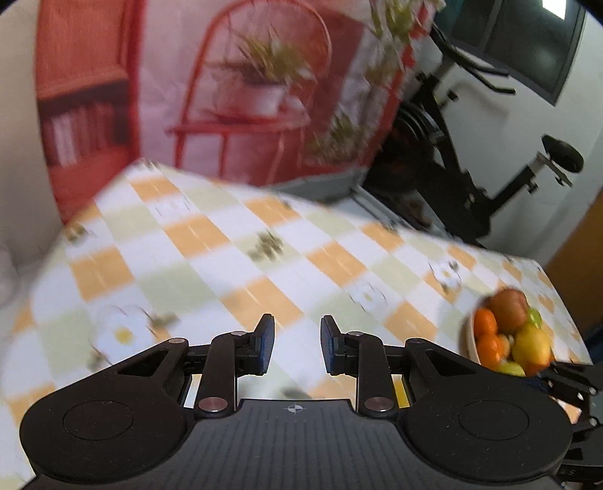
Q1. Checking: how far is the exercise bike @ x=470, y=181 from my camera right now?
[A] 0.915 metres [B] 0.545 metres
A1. [A] 0.915 metres

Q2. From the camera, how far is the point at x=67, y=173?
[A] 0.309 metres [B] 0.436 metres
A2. [B] 0.436 metres

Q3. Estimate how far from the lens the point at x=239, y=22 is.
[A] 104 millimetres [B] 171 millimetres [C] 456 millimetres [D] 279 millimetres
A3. [C] 456 millimetres

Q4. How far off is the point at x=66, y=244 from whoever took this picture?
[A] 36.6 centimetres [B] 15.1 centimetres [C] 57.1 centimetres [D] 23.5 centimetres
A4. [D] 23.5 centimetres

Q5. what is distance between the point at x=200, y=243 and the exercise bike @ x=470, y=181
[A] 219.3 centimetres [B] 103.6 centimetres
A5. [B] 103.6 centimetres

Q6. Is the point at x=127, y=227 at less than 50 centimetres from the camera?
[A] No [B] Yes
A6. [B] Yes

